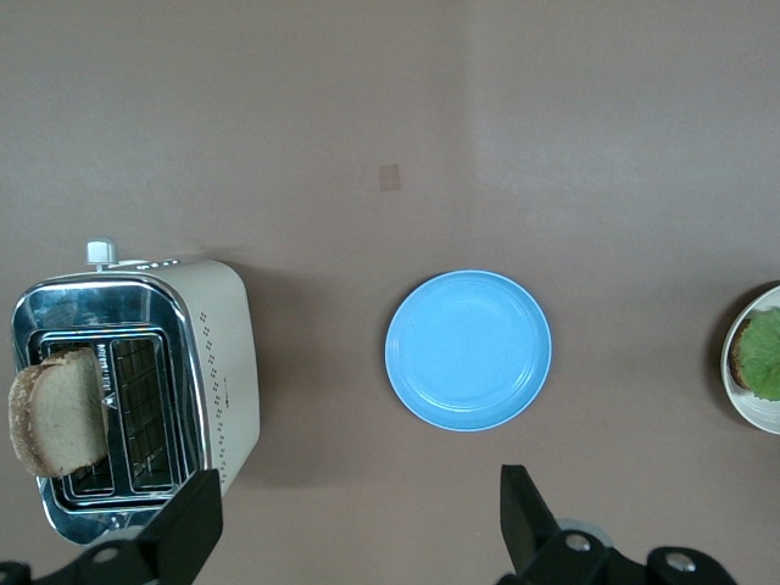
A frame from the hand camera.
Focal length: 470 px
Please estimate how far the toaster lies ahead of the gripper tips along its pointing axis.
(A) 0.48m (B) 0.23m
(B) 0.23m
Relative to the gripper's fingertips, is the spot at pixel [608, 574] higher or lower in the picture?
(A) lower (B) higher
(A) lower
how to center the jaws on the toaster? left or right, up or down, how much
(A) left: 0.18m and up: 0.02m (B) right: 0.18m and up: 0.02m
(A) left: 0.18m and up: 0.02m
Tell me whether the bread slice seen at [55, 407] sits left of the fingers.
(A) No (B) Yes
(B) Yes
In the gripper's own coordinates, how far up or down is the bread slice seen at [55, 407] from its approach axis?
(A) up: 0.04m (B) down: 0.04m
(B) down: 0.04m
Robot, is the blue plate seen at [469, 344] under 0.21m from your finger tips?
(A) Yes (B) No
(B) No
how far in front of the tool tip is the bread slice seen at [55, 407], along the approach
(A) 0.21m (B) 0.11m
(A) 0.21m
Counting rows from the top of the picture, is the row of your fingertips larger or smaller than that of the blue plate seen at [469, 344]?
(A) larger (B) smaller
(A) larger
